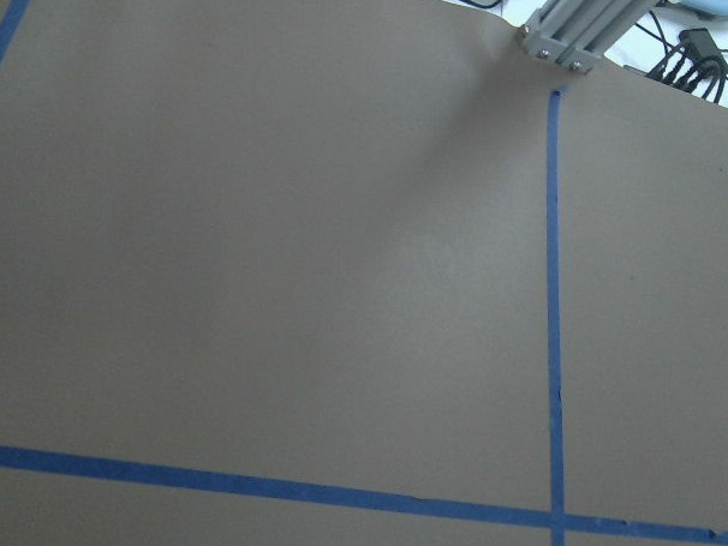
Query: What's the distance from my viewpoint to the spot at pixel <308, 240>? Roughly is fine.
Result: 36 centimetres
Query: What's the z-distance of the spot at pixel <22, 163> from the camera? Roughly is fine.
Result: 32 centimetres
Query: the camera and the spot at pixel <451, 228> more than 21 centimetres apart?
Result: yes
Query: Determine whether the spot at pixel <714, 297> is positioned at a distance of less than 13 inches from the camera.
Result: no
